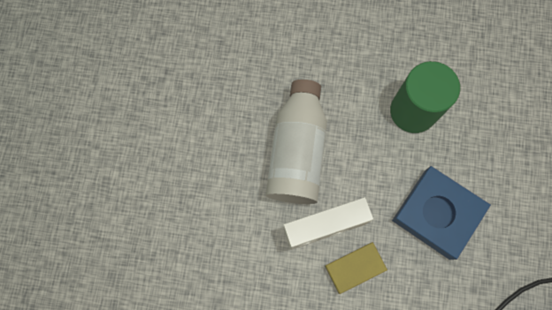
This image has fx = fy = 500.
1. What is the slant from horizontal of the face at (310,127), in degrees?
20 deg
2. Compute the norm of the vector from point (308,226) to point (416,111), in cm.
14.3 cm
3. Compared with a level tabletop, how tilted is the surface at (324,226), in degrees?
0 deg
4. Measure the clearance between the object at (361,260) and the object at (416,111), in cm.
11.9 cm
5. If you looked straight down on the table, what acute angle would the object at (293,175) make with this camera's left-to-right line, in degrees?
82 deg
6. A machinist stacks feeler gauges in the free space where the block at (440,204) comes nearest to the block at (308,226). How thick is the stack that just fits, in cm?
2.6 cm
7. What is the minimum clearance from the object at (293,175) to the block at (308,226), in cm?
1.2 cm
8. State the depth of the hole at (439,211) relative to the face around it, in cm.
1.0 cm
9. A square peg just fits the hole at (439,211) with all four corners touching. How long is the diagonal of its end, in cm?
3.1 cm
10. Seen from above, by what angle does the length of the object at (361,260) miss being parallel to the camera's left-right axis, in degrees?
26 deg
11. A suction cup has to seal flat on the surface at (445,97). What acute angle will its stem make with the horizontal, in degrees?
90 deg
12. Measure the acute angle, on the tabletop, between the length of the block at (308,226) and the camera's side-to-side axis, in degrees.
18 deg
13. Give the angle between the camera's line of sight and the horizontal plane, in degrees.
76 deg
